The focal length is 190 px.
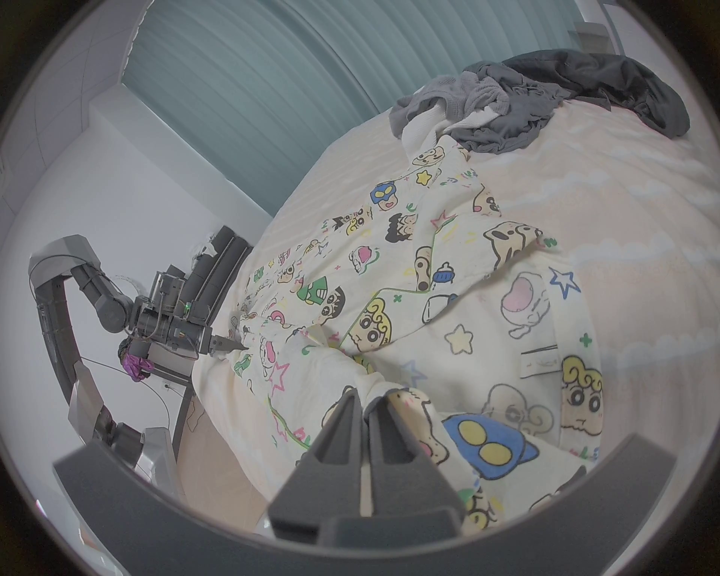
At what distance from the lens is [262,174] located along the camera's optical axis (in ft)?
5.616

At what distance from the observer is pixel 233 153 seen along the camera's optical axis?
4.841 ft

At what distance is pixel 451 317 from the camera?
13.6cm

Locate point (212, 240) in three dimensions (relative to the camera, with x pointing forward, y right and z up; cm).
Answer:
(164.8, -149.4, 48.7)

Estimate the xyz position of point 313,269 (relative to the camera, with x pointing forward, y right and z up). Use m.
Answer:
(0.262, -0.063, 0.026)

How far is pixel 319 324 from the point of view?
0.648 feet

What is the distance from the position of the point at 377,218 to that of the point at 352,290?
11.6 cm

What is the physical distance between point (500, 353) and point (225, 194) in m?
2.477

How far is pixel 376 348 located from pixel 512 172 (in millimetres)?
242

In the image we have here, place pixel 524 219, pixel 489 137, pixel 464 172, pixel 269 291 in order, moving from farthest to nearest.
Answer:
pixel 269 291 → pixel 489 137 → pixel 464 172 → pixel 524 219

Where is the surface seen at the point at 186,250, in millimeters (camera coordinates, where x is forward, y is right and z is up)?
(1532, -1744, 379)

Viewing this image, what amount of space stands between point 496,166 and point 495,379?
0.235 metres

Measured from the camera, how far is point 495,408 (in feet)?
0.290

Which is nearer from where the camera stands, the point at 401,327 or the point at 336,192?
the point at 401,327

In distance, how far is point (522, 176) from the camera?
15.2cm

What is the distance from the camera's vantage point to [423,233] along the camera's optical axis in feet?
0.549

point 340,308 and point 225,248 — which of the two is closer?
point 340,308

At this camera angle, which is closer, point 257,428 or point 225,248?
point 257,428

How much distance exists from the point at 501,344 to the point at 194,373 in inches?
26.63

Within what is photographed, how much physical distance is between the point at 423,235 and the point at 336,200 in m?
0.305

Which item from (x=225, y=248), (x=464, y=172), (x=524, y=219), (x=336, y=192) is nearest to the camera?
(x=524, y=219)

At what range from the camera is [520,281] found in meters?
0.111

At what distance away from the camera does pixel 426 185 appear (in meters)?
0.240
